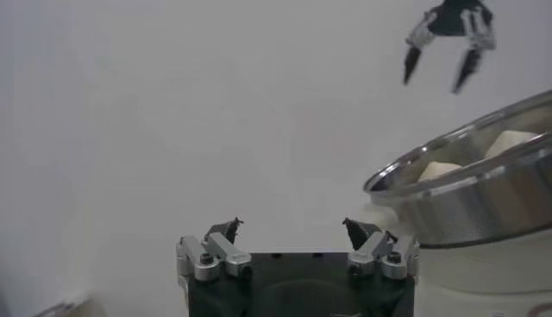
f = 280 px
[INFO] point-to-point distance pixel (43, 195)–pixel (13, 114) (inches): 7.3
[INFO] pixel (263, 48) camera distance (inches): 25.8
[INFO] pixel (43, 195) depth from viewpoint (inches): 24.0
